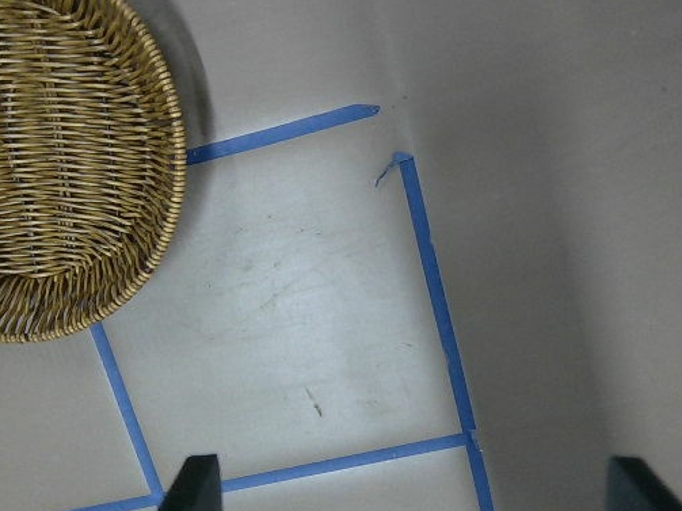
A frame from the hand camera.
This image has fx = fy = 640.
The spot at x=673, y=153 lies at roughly 383 millimeters from the camera.
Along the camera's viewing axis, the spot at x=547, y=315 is 416 millimeters out.
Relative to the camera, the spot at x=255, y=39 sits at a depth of 386 millimeters.
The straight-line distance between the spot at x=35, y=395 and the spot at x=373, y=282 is 260 millimeters.
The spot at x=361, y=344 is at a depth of 432 millimeters.
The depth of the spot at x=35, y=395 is 462 millimeters.
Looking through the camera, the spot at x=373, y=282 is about 420 millimeters away.
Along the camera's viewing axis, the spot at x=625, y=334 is 415 millimeters out.
